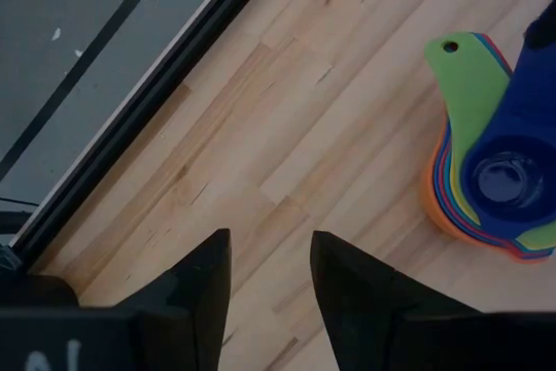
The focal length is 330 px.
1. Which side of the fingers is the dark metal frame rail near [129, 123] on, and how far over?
124 mm left
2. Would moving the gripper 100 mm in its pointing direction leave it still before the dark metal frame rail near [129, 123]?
yes
